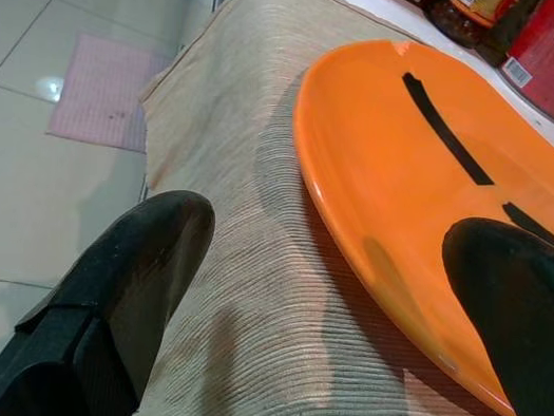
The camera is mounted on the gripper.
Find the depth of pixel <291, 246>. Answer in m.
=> 0.137 metres.
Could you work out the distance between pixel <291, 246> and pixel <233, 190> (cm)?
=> 4.7 centimetres.
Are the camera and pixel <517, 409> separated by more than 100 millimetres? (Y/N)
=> N.
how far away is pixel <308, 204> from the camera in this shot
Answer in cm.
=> 14.9 centimetres.
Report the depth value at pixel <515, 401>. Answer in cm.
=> 7.8 centimetres.
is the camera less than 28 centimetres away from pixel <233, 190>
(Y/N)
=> Y.
